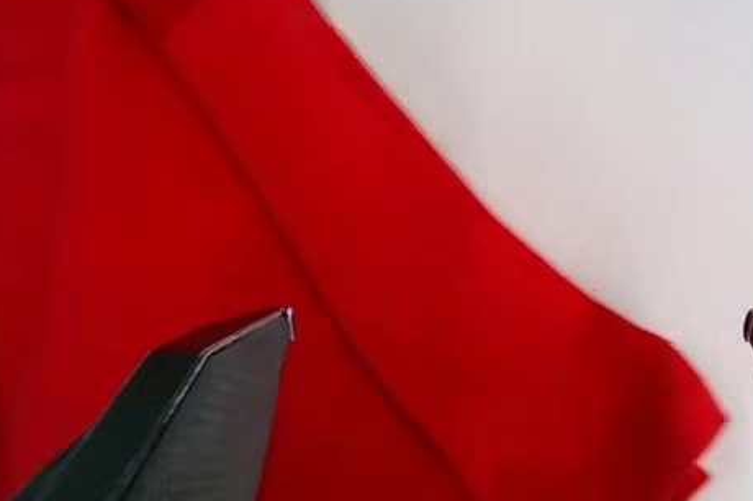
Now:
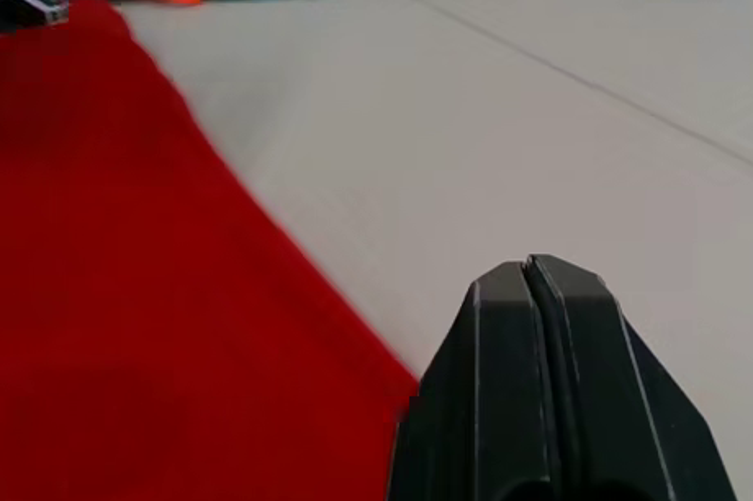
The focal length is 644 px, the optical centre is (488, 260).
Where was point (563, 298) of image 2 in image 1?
on the gripper
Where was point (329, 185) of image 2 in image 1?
out of view
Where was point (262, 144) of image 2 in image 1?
out of view
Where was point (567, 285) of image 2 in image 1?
on the gripper
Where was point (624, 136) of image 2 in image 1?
out of view
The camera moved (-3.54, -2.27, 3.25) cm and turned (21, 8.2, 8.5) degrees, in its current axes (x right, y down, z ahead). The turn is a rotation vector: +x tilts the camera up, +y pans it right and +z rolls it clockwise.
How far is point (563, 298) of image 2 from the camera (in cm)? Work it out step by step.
Match in image 1: it moves with the camera, so can't triangulate
Depth by eye ≈ 7.4 cm
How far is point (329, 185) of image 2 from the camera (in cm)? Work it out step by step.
Match in image 1: out of view, so can't triangulate
Depth by eye ≈ 26.6 cm
